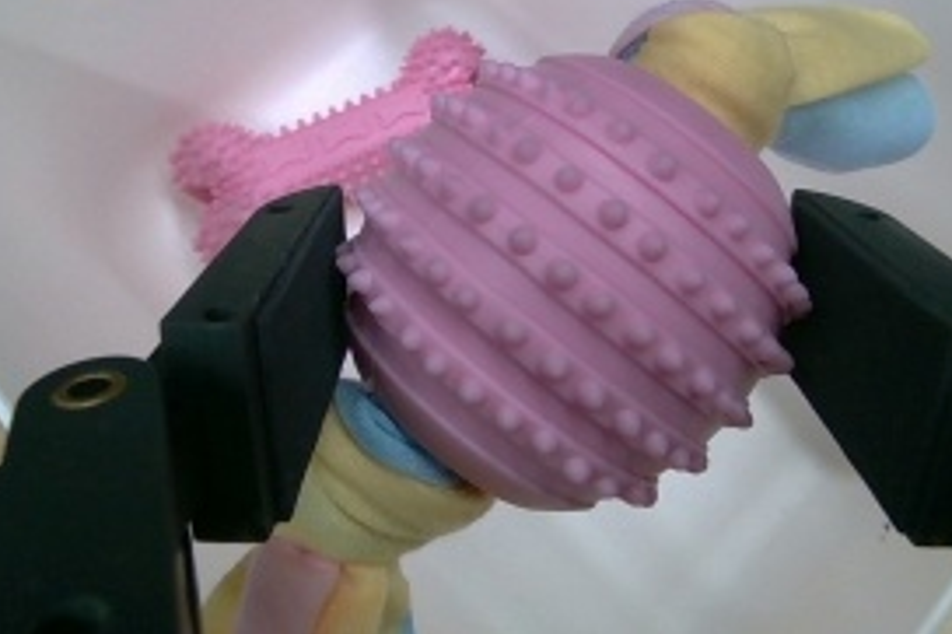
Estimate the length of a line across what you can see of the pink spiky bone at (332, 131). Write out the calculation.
Actual size ~ 10.5 cm
Opposite edges: (195, 195), (478, 64)
Size in the image = sqrt((478 - 195)**2 + (195 - 64)**2) = 312 px
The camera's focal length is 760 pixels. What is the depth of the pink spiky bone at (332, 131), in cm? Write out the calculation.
Depth = focal length * actual size / size in the image = 760 * 10.5 / 312 = 25.6 cm
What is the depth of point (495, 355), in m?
0.079
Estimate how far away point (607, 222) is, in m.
0.076
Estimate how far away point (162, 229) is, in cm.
26.2
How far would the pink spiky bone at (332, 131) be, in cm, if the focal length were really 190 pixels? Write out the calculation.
Depth = focal length * actual size / size in the image = 190 * 10.5 / 312 = 6.4 cm
